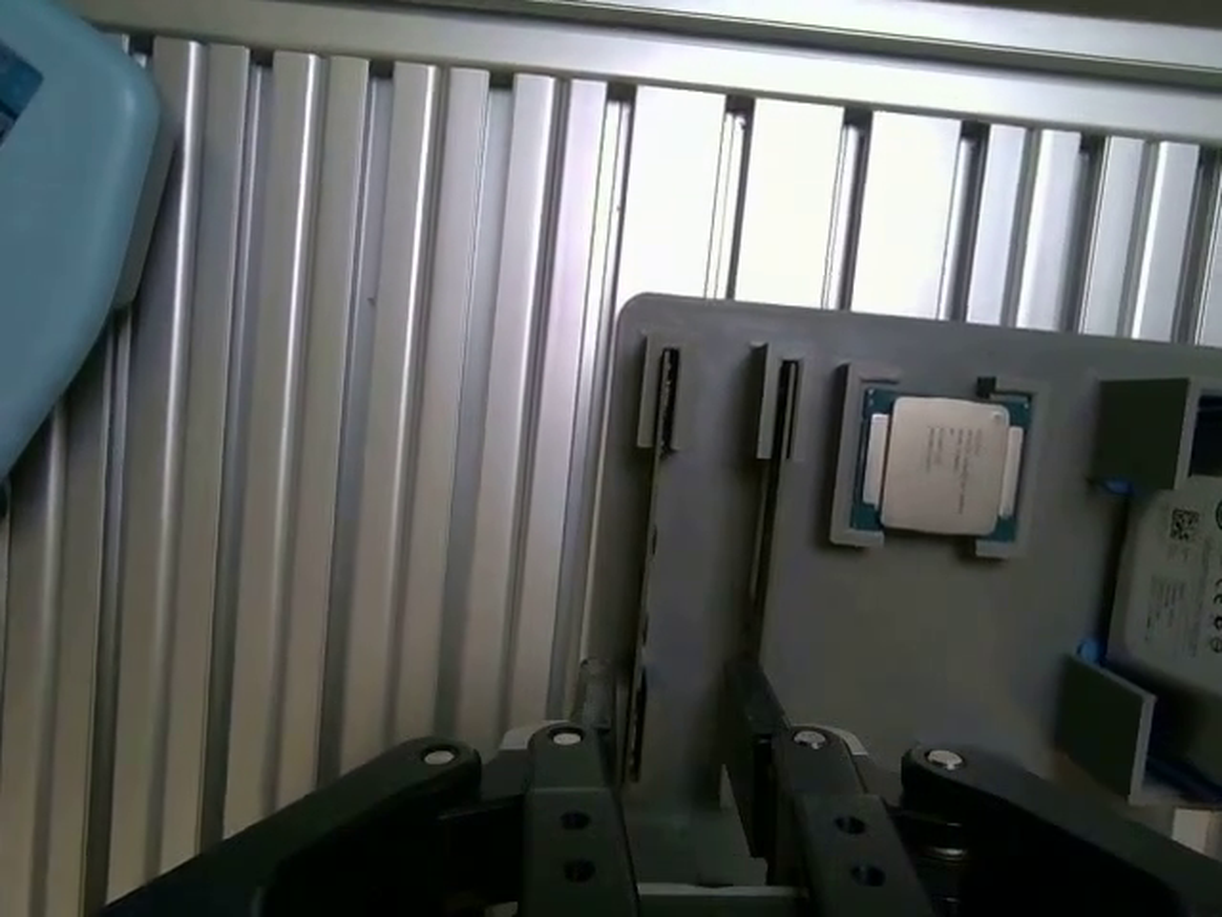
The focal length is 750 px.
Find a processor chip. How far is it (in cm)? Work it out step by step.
Location: (948, 444)
Endpoints: (940, 531), (953, 400)
Size in the image = √((953 - 940)² + (531 - 400)²) = 132 px
Actual size ≈ 4.1 cm
Distance from the camera = focal length × actual size / size in the image = 750 × 4.1 / 132 = 23.3 cm
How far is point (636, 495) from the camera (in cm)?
25.3
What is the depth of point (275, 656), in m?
0.259
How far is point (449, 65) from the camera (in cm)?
24.9
